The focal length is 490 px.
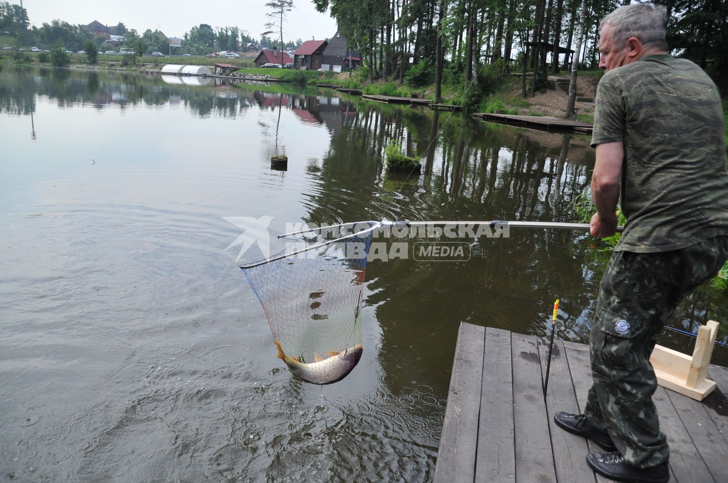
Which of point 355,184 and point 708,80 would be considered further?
point 355,184

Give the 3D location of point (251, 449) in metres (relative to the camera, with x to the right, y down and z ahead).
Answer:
(-0.89, 1.64, 3.89)

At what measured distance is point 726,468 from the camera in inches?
116

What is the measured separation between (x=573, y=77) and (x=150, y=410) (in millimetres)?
29414

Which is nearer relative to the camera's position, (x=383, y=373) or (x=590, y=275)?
(x=383, y=373)

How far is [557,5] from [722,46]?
13.2 meters

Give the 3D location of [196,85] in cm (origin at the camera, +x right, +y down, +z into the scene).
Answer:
(-1918, -1789, 5666)

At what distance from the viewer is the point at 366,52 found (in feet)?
196

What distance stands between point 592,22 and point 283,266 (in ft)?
114

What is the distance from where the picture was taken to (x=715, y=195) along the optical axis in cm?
249

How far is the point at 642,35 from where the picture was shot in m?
2.59

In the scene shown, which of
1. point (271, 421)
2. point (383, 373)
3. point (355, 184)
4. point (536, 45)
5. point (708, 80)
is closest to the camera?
point (708, 80)

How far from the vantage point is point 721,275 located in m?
7.21

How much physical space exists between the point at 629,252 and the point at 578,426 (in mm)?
1293

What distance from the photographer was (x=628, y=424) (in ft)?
9.04

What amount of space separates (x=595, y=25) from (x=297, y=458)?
1979 inches

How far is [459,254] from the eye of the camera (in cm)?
836

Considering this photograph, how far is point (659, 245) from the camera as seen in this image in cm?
252

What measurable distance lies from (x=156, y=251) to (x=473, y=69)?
111 feet

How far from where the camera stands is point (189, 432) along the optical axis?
13.2 feet

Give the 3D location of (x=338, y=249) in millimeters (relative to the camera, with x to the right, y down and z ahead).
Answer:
(-422, 127, 8266)

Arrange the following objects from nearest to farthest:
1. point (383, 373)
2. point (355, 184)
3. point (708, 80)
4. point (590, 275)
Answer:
point (708, 80) → point (383, 373) → point (590, 275) → point (355, 184)

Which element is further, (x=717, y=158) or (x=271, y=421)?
(x=271, y=421)
